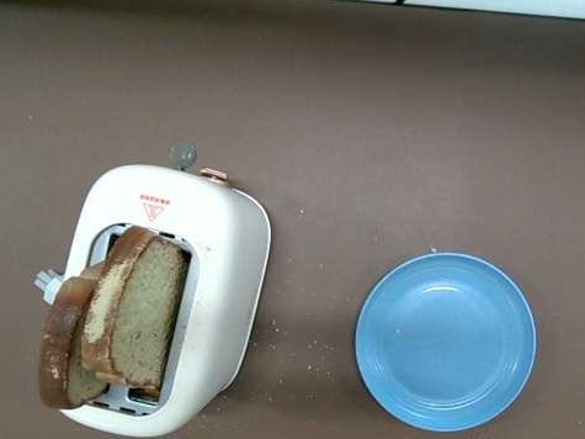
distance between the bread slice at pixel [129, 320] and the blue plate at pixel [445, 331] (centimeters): 33.8
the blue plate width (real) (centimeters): 19.7
